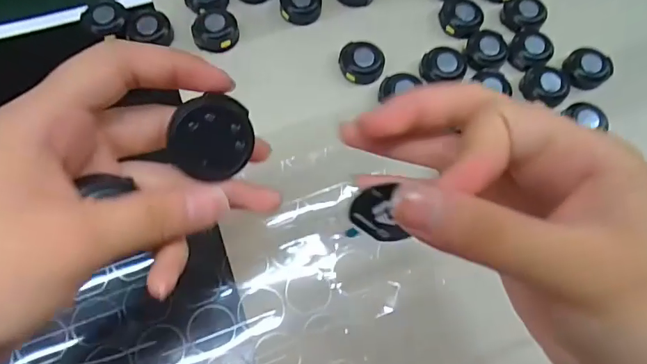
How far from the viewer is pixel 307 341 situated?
0.264 m

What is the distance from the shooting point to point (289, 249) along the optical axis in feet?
0.916

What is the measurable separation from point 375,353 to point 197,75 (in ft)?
0.604

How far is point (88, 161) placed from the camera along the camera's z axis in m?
0.156

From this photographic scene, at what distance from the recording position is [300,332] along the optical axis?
0.870 feet

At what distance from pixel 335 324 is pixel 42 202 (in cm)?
18.0

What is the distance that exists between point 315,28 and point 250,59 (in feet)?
0.177

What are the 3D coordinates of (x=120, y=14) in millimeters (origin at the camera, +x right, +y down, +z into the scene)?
(-139, -115, 320)

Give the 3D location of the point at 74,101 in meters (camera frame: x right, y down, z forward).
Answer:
(-0.075, -0.025, 0.142)

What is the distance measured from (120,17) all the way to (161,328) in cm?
20.8

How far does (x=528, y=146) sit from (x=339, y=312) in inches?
6.54

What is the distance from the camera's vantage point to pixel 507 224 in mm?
123

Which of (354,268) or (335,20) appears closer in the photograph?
(354,268)

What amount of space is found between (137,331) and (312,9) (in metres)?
0.239

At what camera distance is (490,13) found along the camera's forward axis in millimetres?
349

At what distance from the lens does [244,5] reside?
336mm

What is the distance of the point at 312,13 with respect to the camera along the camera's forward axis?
334mm

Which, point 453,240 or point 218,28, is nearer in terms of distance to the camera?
point 453,240

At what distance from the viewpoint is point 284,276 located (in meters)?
0.274

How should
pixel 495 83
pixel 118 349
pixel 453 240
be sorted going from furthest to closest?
pixel 495 83
pixel 118 349
pixel 453 240

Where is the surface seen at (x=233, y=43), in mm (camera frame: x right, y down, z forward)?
(-62, -96, 324)

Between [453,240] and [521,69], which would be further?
[521,69]

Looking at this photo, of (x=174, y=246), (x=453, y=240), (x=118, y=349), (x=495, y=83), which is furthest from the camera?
(x=495, y=83)
